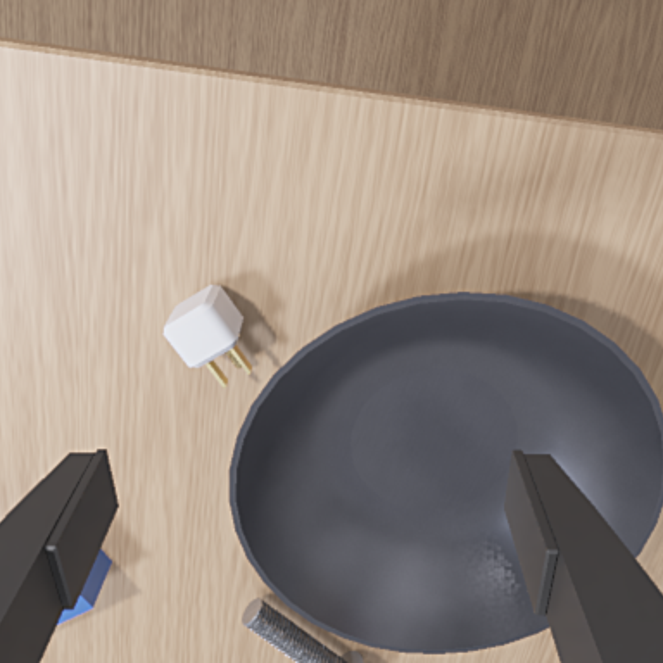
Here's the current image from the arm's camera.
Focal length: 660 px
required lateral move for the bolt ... Left.
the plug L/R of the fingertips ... Left.
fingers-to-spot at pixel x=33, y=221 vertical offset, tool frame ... Up by 1.5 centimeters.
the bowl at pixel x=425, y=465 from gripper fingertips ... 17.7 centimeters.
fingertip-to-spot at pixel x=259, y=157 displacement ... Left by 2.7 centimeters / up by 4.2 centimeters / forward by 14.6 centimeters.
